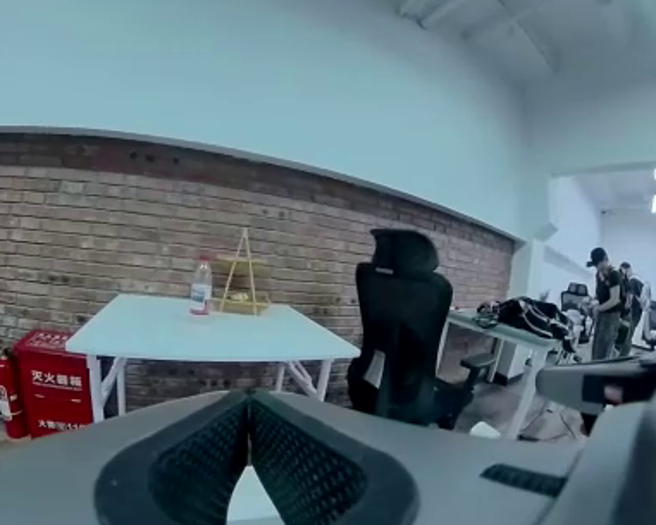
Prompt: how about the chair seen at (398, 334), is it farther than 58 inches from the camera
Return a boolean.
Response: False

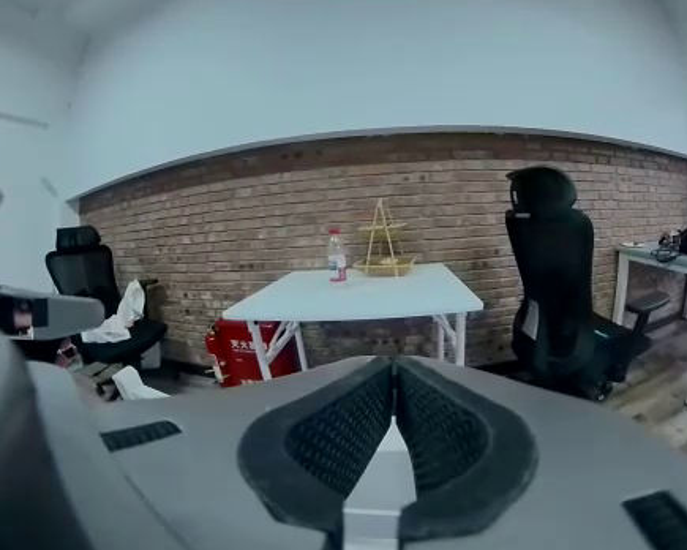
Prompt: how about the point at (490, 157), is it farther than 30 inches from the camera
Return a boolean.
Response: True

